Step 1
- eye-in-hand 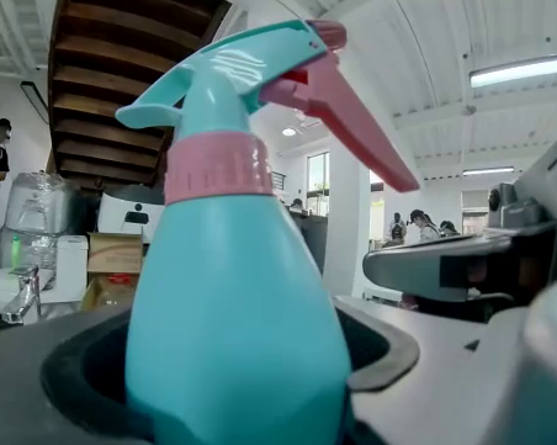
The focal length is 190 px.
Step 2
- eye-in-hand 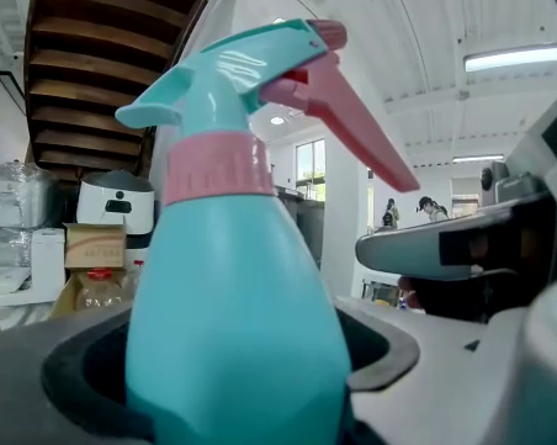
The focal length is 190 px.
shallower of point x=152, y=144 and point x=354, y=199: point x=354, y=199
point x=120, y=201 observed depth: 88 cm
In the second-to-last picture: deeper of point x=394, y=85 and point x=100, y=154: point x=394, y=85
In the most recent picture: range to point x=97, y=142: 123 cm
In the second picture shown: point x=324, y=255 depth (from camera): 129 cm
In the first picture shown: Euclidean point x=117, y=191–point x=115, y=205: 10 cm
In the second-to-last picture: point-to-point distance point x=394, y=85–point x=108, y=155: 343 cm
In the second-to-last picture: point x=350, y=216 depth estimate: 125 cm
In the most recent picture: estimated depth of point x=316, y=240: 162 cm
